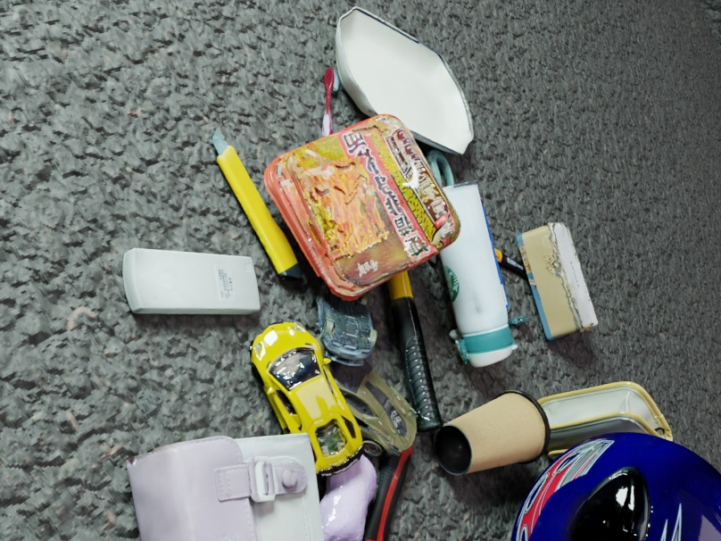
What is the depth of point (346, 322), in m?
0.824
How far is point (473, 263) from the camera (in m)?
0.976
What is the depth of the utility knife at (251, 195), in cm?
83.0
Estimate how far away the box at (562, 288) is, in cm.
122.1
